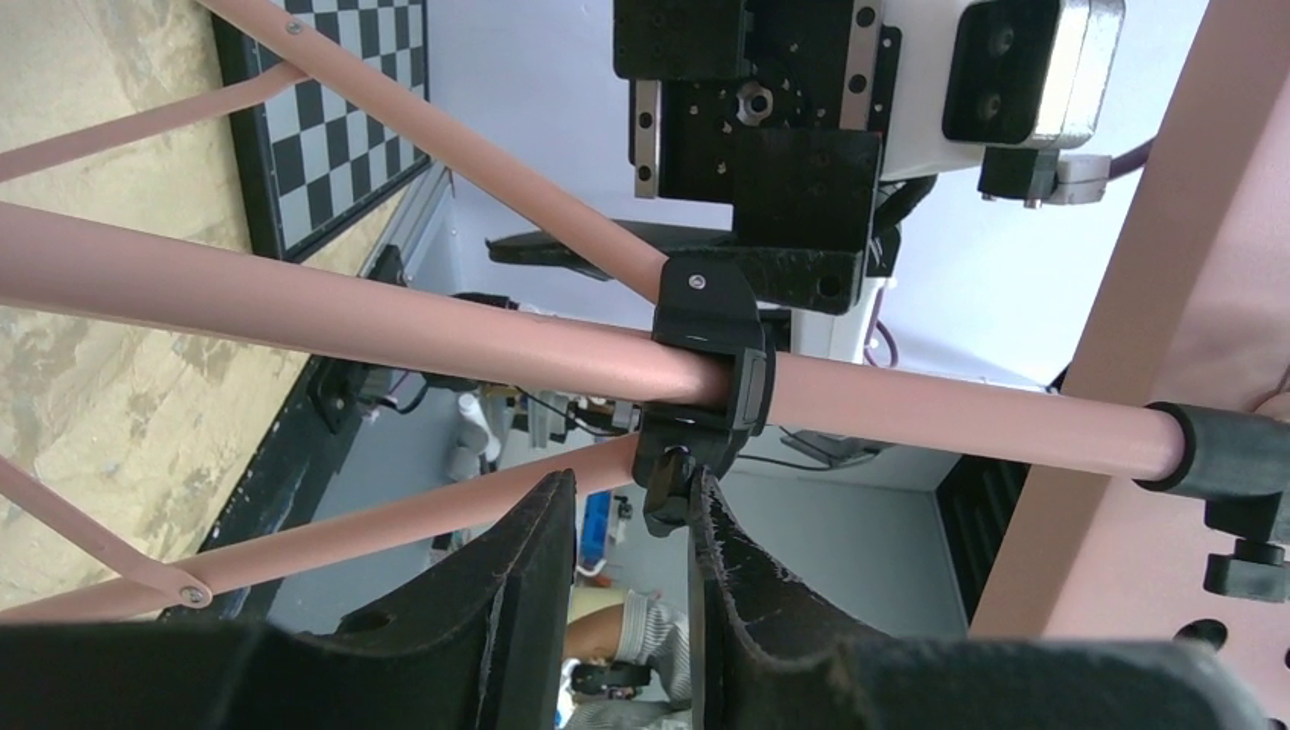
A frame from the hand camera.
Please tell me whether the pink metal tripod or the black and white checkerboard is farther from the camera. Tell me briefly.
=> The black and white checkerboard is farther.
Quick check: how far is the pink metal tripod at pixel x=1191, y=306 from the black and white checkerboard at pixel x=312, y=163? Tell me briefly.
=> I'd say 493mm.
